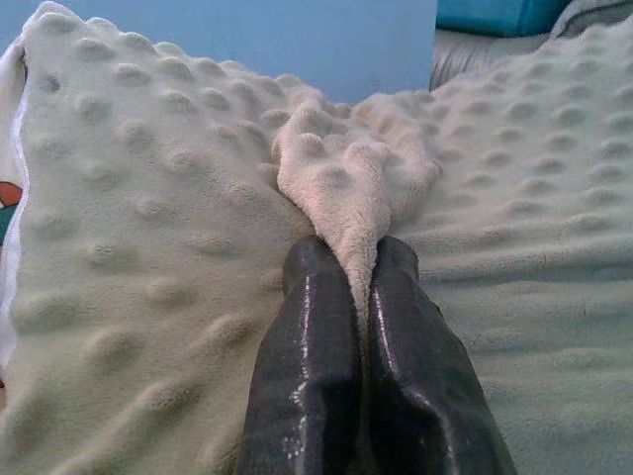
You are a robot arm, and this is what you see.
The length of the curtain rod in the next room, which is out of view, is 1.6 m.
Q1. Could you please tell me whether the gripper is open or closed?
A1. Closed on the fabric

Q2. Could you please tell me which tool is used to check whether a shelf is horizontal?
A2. A spirit level

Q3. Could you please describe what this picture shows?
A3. Two dark, shiny gripper fingers are pinching a fold of a pale, soft fabric covered in raised bumps, with blue and teal surfaces behind it.

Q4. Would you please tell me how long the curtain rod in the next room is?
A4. The curtain rod is 1.6 m long.

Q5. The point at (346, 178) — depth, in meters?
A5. 0.107 m.

